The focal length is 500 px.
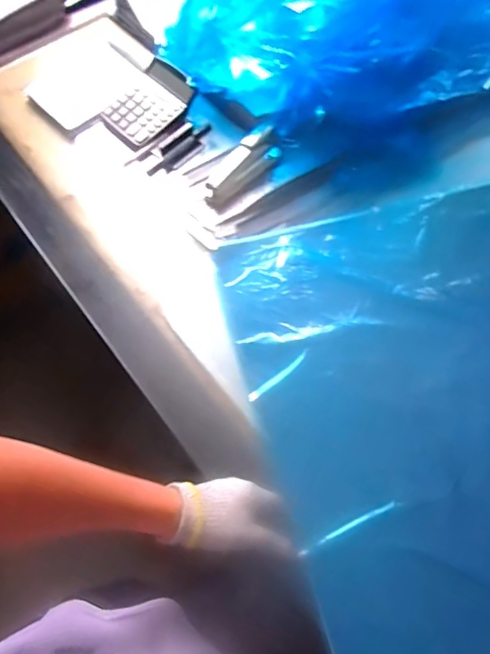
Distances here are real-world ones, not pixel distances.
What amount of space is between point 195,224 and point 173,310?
0.514ft

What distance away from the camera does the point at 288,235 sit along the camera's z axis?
771 millimetres

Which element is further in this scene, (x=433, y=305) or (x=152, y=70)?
(x=152, y=70)

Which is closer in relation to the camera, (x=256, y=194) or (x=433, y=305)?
(x=433, y=305)

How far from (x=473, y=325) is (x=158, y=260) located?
0.46 metres

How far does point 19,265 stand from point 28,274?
0.06 m

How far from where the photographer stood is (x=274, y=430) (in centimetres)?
63.7

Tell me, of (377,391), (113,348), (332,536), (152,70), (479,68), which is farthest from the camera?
(152,70)

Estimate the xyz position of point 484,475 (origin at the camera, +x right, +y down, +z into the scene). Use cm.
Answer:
(28.6, 17.8, 58.5)

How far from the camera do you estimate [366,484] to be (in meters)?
0.58

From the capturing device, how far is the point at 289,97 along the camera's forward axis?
2.743 ft

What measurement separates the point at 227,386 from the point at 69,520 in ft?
0.99

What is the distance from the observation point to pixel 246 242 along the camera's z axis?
75.6cm

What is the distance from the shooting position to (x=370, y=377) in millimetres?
653

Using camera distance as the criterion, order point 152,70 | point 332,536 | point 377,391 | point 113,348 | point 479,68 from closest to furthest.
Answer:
point 332,536
point 377,391
point 113,348
point 479,68
point 152,70

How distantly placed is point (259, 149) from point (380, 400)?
1.472ft

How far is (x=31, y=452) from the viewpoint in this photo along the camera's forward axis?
0.38 metres

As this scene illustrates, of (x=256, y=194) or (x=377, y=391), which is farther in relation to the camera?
(x=256, y=194)

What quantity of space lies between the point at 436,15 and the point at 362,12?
0.456ft

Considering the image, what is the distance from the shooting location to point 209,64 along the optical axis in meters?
0.88

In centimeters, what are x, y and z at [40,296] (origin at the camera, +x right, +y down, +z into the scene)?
(-81.6, -11.9, 198.2)

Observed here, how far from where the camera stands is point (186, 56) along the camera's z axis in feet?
2.94

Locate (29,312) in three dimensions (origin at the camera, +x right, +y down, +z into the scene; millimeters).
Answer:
(-862, -53, 1980)
